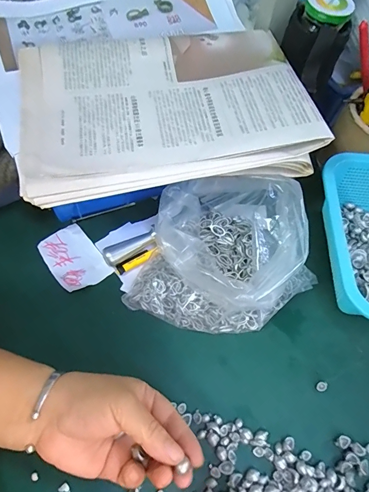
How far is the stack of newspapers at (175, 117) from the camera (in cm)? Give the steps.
Opposite edges: (17, 167), (327, 123)
True span: about 30.8 cm
Span in the image = sqrt((327 - 17)^2 + (167 - 123)^2) = 313 px
Focal length: about 350 px
Distance = focal length * true span / span in the image = 350 * 30.8 / 313 = 34.4 cm
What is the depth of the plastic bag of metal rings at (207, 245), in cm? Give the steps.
Opposite edges: (132, 283), (316, 283)
True span: about 18.4 cm
Span in the image = 316 - 132 = 184 px
Distance = focal length * true span / span in the image = 350 * 18.4 / 184 = 35.0 cm
